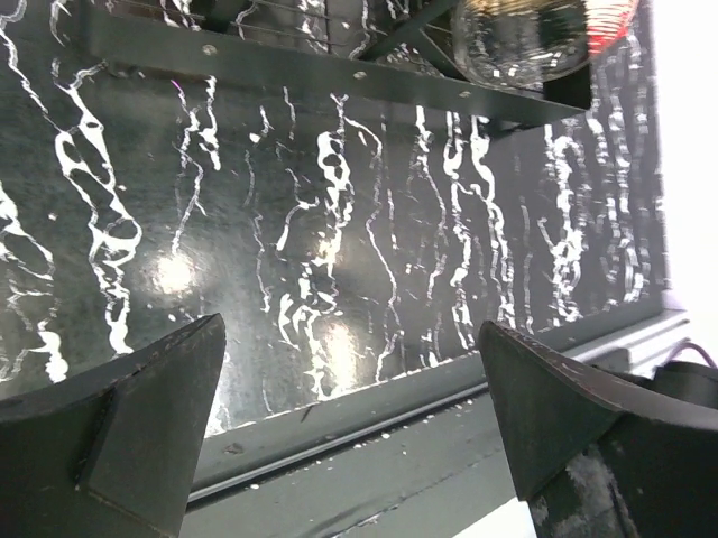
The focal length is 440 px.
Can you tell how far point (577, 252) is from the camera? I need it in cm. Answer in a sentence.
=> From where the picture was taken, point (577, 252) is about 52.0 centimeters away.
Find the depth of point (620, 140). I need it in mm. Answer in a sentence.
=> The camera is separated from point (620, 140) by 580 millimeters.
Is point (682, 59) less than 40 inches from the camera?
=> yes
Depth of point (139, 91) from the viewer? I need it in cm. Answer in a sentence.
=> Measured from the camera, point (139, 91) is 26.2 centimeters away.
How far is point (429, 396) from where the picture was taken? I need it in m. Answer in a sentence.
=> Along the camera's viewing axis, point (429, 396) is 0.402 meters out.
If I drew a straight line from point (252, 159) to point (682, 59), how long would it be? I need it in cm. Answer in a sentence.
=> Point (252, 159) and point (682, 59) sit about 68.4 centimeters from each other.
